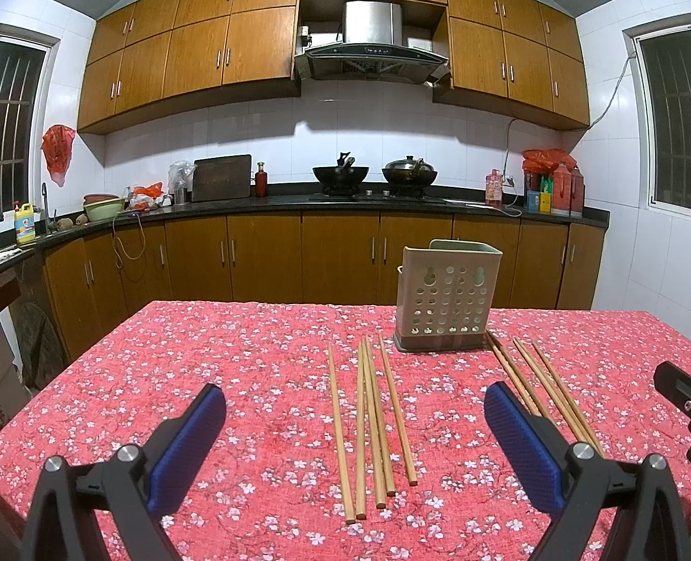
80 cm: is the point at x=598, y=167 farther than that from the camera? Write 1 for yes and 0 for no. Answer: 1
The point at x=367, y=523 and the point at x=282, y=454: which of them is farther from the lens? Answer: The point at x=282, y=454
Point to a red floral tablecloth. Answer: x=205, y=350
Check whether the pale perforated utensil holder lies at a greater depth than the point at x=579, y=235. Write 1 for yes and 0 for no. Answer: 0
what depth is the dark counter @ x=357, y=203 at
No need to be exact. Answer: About 145 cm
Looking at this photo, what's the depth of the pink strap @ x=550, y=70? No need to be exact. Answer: This image doesn't seem to have a pink strap in it.
